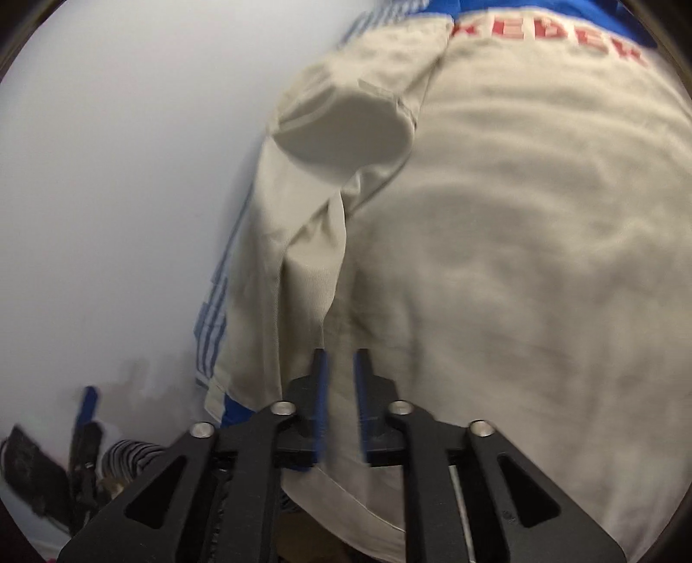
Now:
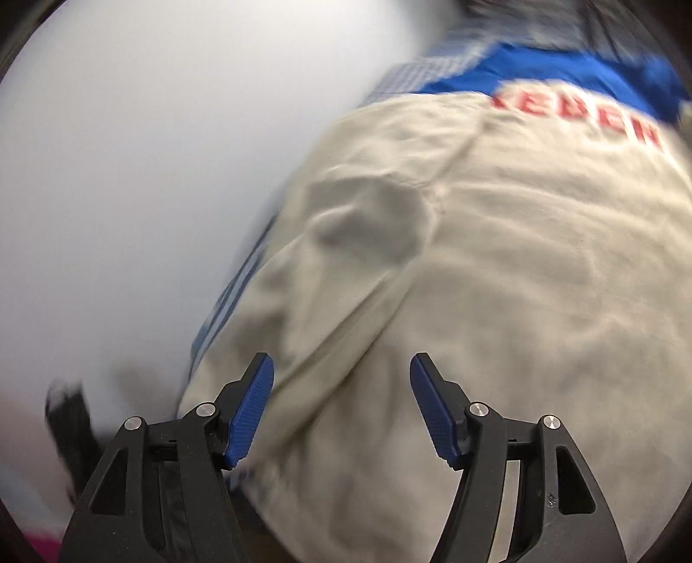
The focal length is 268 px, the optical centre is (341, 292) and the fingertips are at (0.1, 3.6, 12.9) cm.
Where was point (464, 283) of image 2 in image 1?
[471, 201]
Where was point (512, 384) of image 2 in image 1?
[544, 303]
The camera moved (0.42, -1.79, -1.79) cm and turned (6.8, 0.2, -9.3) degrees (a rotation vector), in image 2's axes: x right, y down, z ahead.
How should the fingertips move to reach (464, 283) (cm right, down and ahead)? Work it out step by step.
In image 1: (471, 201)
Lens distortion: too large to triangulate
Depth by eye ≈ 16.4 cm
Right of the camera ≈ 8.2 cm
Down from the camera ≈ -0.6 cm
From the fingertips = (right, down, depth) − fingertips = (8.2, -0.6, 16.4) − (0.1, 3.6, 12.9) = (8.1, -4.2, 3.5) cm
Would closing now pinch that exact spot? no
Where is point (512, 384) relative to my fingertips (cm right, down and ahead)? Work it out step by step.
In image 1: (544, 303)
Lens distortion: too large to triangulate
Depth by eye ≈ 12.5 cm
Right of the camera ≈ 9.9 cm
Down from the camera ≈ 5.3 cm
From the fingertips = (right, down, depth) − fingertips = (9.9, 5.3, 12.5) − (0.1, 3.6, 12.9) = (9.8, 1.7, -0.4) cm
Would closing now pinch that exact spot? no
